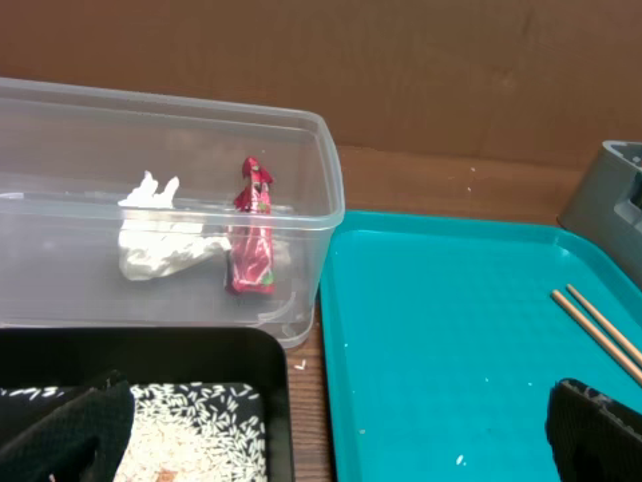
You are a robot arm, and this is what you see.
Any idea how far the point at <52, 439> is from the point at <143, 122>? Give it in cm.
35.6
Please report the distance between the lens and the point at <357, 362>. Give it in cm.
30.2
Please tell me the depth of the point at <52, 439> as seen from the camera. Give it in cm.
7.2
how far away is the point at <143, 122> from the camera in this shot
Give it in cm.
38.3
